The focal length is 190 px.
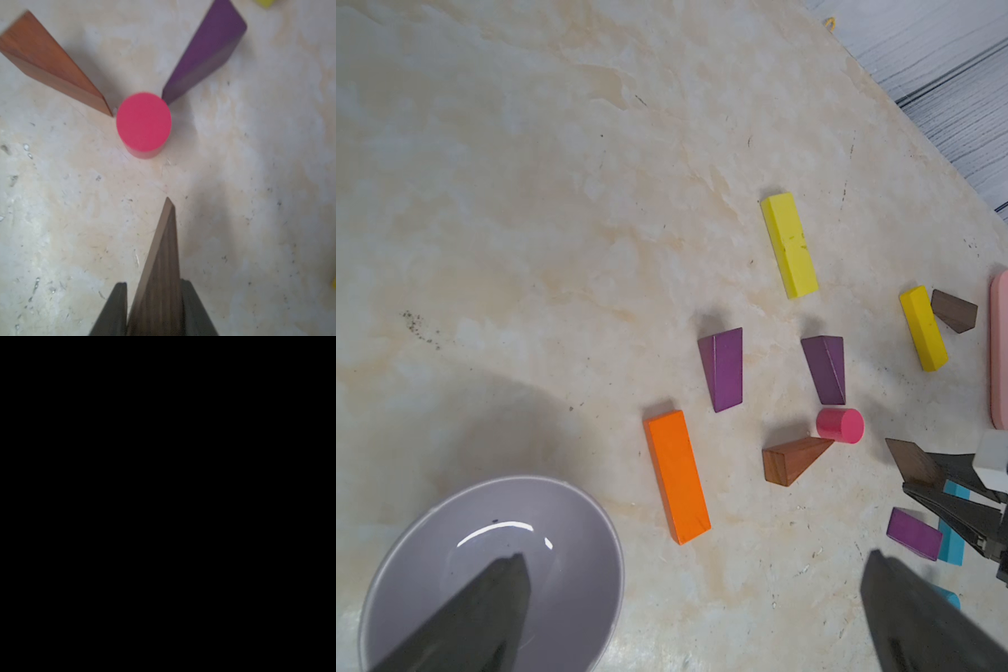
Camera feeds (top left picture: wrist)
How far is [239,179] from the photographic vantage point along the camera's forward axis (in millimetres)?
141

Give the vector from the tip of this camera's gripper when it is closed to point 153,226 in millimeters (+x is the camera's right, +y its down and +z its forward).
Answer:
(-4, -17, 39)

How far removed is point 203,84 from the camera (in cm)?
14.3

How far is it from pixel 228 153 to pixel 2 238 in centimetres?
16.9

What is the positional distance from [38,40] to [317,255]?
0.226m

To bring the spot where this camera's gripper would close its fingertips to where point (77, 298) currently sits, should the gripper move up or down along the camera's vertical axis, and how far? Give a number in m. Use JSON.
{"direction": "down", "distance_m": 0.029}

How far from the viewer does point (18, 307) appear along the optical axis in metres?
0.118

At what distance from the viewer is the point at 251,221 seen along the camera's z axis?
0.140 metres

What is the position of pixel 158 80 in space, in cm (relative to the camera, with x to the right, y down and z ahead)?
(-0.8, -5.9, 14.0)

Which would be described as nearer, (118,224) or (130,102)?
(130,102)

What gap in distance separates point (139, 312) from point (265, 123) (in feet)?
0.457

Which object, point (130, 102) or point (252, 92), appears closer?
point (130, 102)

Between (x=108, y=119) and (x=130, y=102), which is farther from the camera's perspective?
(x=108, y=119)

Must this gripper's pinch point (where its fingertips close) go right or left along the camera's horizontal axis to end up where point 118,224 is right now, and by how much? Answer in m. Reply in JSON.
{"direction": "left", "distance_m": 0.029}

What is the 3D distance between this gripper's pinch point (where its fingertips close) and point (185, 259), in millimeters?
45

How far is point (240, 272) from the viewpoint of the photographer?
13.6 cm

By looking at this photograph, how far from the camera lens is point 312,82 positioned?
15.3 cm

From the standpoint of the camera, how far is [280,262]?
140mm

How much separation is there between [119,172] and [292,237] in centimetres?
13.3

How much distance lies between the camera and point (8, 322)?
0.116m

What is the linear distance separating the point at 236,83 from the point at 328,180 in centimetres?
9.5

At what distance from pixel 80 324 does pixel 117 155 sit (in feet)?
0.368

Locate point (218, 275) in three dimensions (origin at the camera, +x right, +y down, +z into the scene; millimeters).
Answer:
(36, 72, 134)

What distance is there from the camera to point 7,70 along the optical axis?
5.07 inches

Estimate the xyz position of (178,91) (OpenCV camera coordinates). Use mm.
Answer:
(7, -47, 129)
